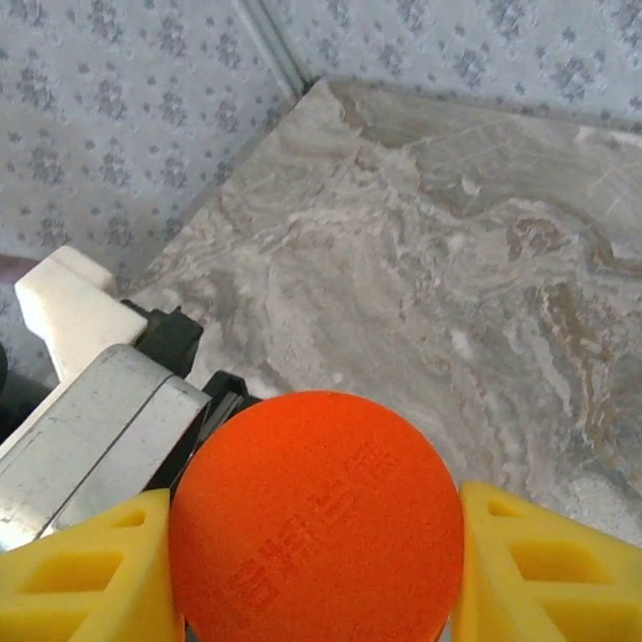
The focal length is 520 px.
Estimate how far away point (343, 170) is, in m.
0.63
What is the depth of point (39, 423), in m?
0.09
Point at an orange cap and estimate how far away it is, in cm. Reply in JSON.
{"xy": [314, 528], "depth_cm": 7.9}
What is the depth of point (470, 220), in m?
0.51
